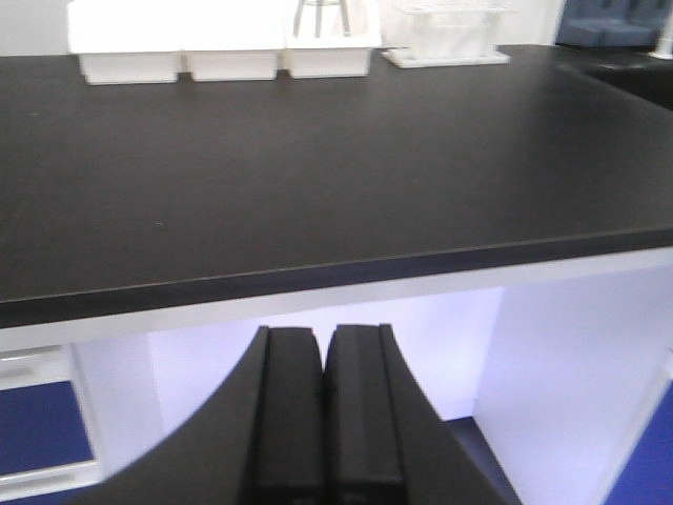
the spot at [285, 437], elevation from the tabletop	166 mm
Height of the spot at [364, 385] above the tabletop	166 mm
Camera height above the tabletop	241 mm
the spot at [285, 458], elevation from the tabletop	167 mm
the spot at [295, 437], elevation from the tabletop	166 mm
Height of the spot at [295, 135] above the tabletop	0 mm
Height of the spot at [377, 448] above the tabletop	170 mm
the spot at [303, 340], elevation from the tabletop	160 mm
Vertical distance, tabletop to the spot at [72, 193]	0 mm
